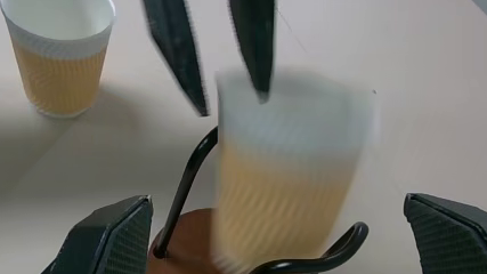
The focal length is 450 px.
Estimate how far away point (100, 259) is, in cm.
7.2
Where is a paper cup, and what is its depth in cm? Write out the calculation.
Pixel: (58, 16)
Opposite edges: (16, 56), (111, 28)
Size in the image = sqrt((111 - 16)^2 + (56 - 28)^2) = 99 px
Actual size ≈ 6.7 cm
Distance = focal length * actual size / size in the image = 450 * 6.7 / 99 = 30.5 cm
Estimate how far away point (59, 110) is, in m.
0.341
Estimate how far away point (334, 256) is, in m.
0.198
